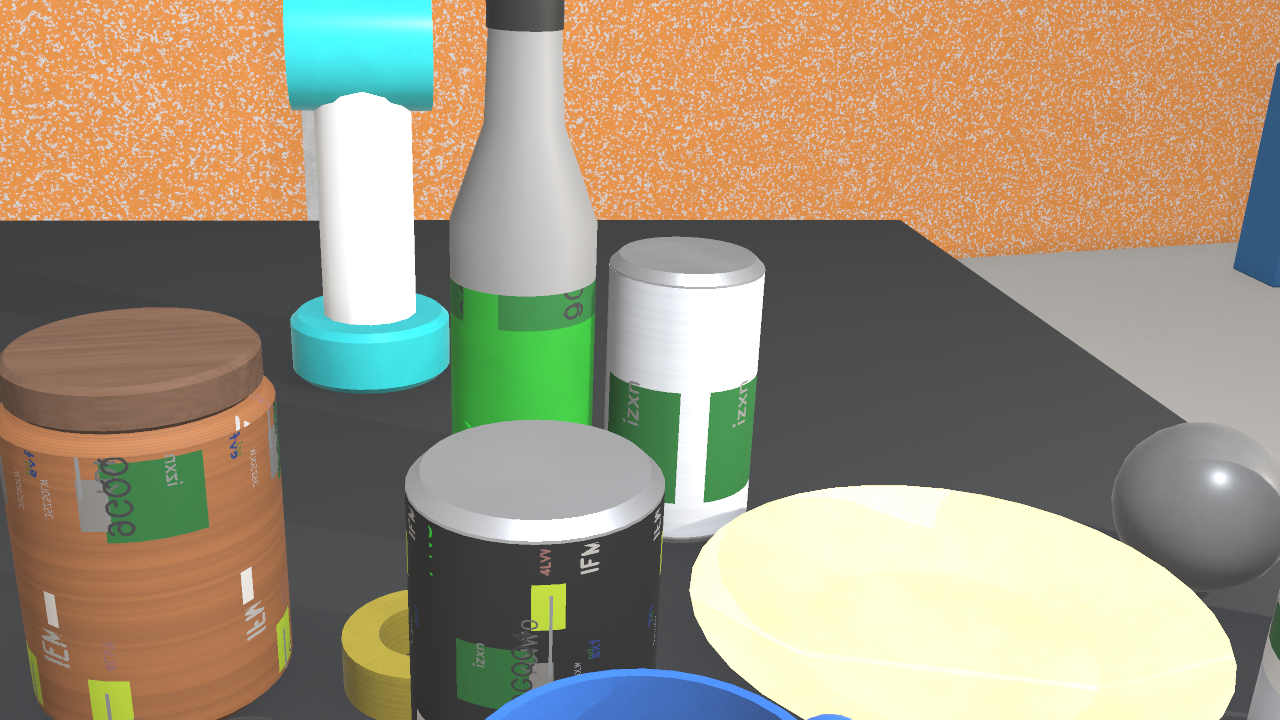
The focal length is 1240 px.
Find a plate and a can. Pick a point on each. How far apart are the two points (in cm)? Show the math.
Plate: pixel (953, 612), depth: about 48.9 cm
Can: pixel (686, 371), depth: about 50.8 cm
Difference in the image plane: about 14.1 cm
Depth difference = 50.8 - 48.9 = 1.9 cm
Straight-line distance = sqrt(difference in the image plane^2 + depth difference^2) = sqrt(14.1^2 + 1.9^2) = 14.2 cm
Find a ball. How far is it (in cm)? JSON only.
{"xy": [1201, 504], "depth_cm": 48.4}
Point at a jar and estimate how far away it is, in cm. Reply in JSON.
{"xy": [145, 514], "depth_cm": 37.1}
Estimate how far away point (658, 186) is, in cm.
311.4
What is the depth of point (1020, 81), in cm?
334.1
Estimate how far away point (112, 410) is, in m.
0.36
